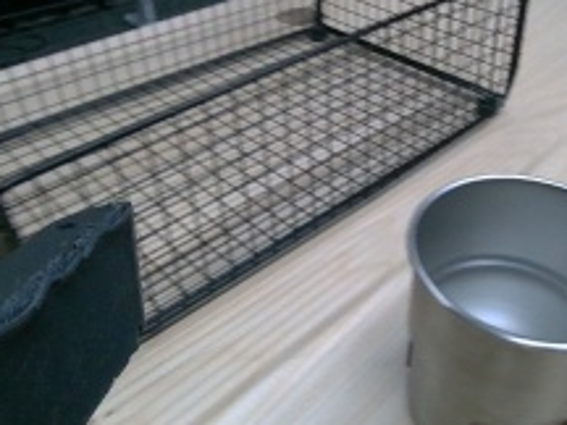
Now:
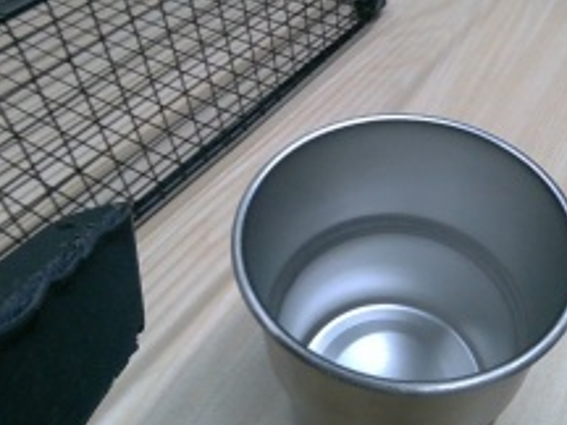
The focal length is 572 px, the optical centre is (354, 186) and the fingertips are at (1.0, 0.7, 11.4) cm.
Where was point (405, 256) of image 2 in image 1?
[514, 290]
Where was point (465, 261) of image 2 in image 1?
[562, 301]
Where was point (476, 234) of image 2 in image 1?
out of view
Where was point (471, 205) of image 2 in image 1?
out of view
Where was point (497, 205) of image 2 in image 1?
out of view
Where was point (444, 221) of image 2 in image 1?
[550, 266]
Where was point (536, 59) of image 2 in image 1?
out of view
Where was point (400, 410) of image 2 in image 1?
[513, 367]
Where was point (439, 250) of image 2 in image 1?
[542, 289]
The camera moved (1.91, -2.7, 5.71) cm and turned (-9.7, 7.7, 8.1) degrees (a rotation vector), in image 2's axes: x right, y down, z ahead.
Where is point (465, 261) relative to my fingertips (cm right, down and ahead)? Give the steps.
Match in image 1: (562, 301)
Lens distortion: small
Without the rotation = (562, 301) rotated by (9.7, -7.7, -8.1) degrees = (483, 177)
Shift in y = 177 − 261 = -84 px
Pixels from centre = 177 − 186 = -9 px
Depth = (focal length × move down − pixels from centre × move ahead) ÷ shift = (572 × (-2.7) − (-9) × 5.71) ÷ (-84) = (-1544.4 − (-51.39)) ÷ (-84) = -1493.01 ÷ (-84) = 17.8 cm
Right of the camera = (x − centre x) × depth ÷ focal length = (465 − 354) × 17.8 ÷ 572 = 3.5 cm
Down from the camera = (y − centre y) × depth ÷ focal length = (261 − 186) × 17.8 ÷ 572 = 2.3 cm
Offset = (right, down, depth) − fingertips = (3.5, 2.3, 17.8) − (1.0, 0.7, 11.4) = (2.5, 1.6, 6.4) cm
Between the fingers? no
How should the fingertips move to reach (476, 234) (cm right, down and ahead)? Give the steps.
Match in image 1: out of view, so can't triangulate
Depth ≈ 17.2 cm
Right of the camera = (x − centre x) × depth ÷ focal length = (476 − 354) × 17.2 ÷ 572 = 3.7 cm
Down from the camera = (y − centre y) × depth ÷ focal length = (234 − 186) × 17.2 ÷ 572 = 1.4 cm
Offset = (right, down, depth) − fingertips = (3.7, 1.4, 17.2) − (1.0, 0.7, 11.4) = (2.7, 0.7, 5.8) cm
Between the fingers? no
